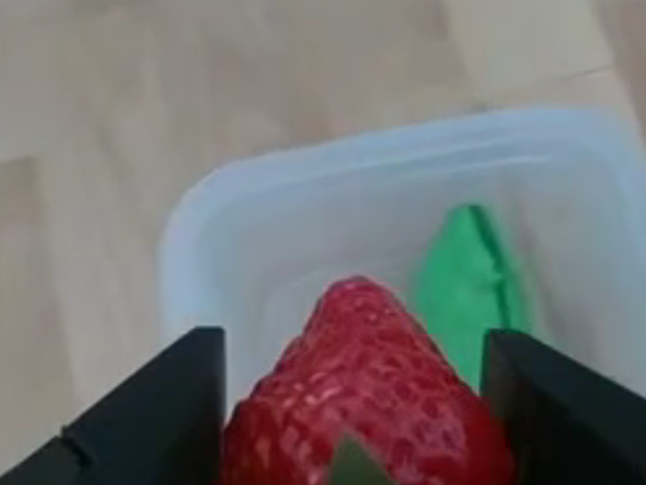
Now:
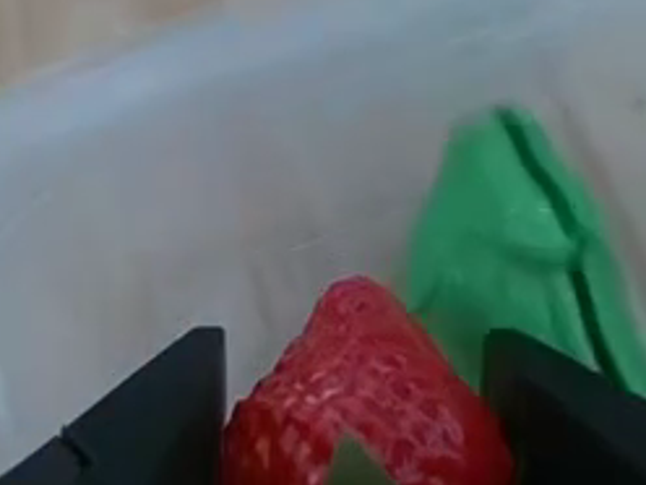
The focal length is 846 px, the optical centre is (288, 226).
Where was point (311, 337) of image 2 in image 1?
on the gripper
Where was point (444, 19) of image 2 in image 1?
[454, 154]
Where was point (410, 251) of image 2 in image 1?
[418, 280]
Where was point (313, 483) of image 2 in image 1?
moved
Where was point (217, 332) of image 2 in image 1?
on the gripper
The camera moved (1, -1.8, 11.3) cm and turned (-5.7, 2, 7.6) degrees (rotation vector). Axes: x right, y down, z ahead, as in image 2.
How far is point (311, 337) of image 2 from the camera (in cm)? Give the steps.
In image 1: it moves with the camera, so can't triangulate
Estimated depth ≈ 10.1 cm
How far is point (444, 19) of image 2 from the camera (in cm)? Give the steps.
In image 1: (454, 154)
Lens distortion: small
Corrected for the turn = (454, 154) rotated by (5.7, -2, -7.6) degrees = (409, 49)
Disparity in x = 409 - 444 = -35 px
Pixels from centre = 409 - 288 = 121 px
Depth = (focal length × move right - pixels from centre × move ahead) / disparity = (846 × 1 - 121 × 11.3) / (-35) = (846 - 1367.3) / (-35) = -521.3 / (-35) = 14.9 cm
